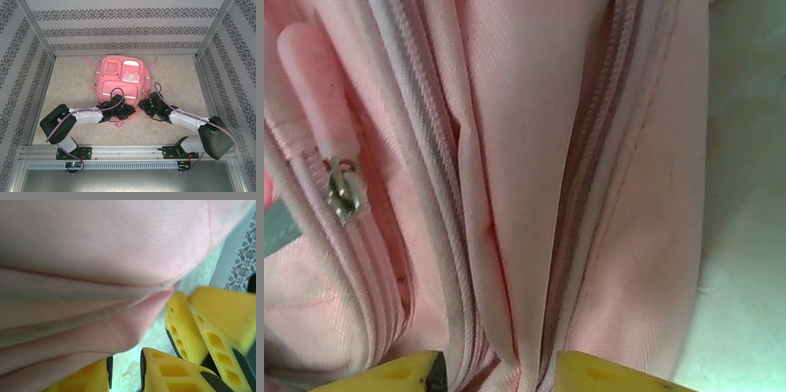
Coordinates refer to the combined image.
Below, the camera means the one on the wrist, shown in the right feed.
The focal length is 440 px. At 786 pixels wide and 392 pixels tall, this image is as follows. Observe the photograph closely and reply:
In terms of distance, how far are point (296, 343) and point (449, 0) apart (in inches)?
5.32

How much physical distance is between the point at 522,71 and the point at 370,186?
1.91 inches

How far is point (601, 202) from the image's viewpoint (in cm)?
11.2

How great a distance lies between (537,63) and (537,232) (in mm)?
40

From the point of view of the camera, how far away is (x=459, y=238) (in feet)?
0.346

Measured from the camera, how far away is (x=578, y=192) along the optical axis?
0.367 ft

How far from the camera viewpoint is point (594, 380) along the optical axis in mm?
76

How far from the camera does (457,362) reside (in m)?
0.123

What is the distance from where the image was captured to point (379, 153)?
0.105m

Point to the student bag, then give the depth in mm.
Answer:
(525,215), 103 mm

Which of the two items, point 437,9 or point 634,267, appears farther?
point 634,267

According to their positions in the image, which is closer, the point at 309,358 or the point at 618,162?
the point at 618,162

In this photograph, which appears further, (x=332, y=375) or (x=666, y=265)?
(x=332, y=375)

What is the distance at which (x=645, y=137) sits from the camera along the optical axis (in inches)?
4.27

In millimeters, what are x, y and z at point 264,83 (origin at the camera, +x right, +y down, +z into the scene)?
(-58, -25, 93)

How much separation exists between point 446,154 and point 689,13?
0.204 ft

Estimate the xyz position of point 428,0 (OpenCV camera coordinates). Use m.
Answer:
(-0.019, -0.038, 0.085)

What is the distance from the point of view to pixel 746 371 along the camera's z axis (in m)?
0.123
